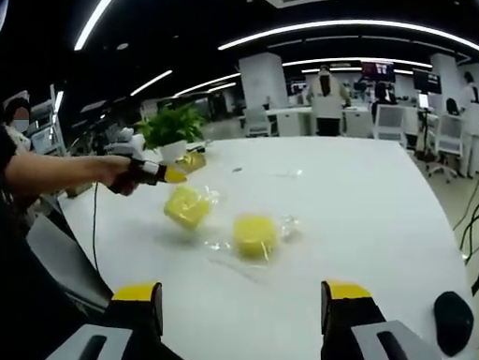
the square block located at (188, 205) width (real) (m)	0.097
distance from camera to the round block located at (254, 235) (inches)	13.4
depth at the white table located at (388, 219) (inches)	13.4
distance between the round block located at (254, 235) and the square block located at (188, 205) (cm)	16.6
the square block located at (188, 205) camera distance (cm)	41.9
